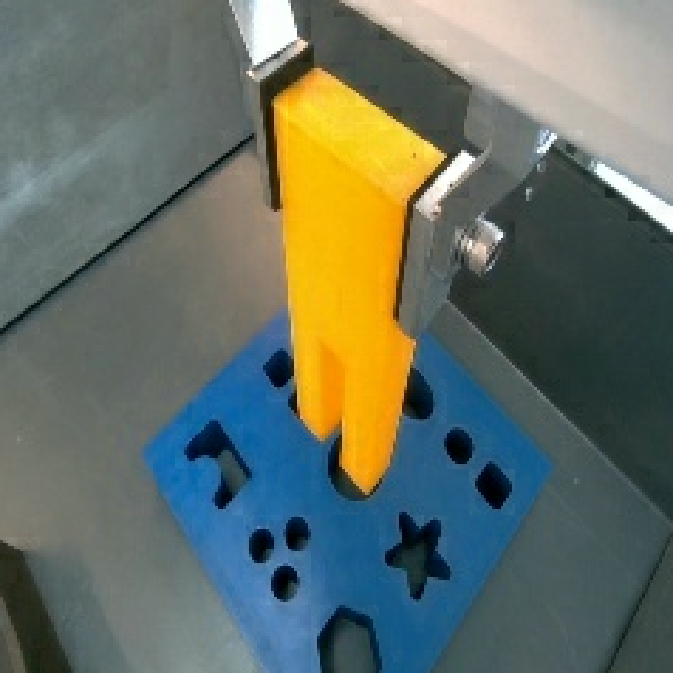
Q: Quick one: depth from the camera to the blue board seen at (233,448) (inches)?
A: approx. 13.8 in
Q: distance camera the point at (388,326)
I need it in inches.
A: approx. 5.7 in
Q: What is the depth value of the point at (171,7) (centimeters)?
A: approx. 50.9 cm
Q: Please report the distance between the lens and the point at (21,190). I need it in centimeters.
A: approx. 44.3 cm
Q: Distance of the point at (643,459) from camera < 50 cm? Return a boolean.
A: true
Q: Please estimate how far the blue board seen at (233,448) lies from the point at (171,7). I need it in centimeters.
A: approx. 40.7 cm
